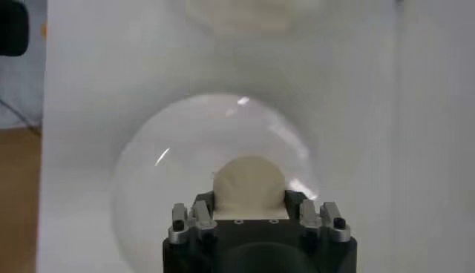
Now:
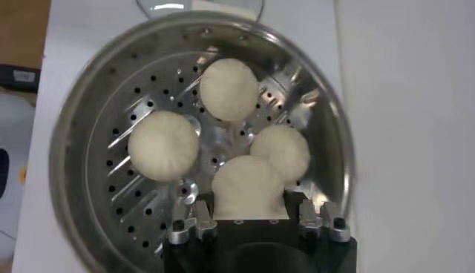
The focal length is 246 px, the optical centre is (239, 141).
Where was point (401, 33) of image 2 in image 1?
out of view
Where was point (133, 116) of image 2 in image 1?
out of view
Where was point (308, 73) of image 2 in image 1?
out of view
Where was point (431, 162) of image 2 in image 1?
out of view
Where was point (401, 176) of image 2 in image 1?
[453, 14]
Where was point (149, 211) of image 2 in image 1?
out of view
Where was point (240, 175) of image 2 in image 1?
moved
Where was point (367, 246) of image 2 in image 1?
[405, 77]
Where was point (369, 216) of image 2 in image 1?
[411, 48]
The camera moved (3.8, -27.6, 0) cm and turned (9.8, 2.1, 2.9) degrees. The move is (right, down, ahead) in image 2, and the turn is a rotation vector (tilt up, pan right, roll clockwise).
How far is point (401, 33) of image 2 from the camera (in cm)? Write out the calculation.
In image 1: out of view, so can't triangulate
Depth by eye ≈ 50.9 cm
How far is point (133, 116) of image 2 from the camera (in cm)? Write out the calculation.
In image 1: out of view, so can't triangulate
Depth by eye ≈ 28.4 cm
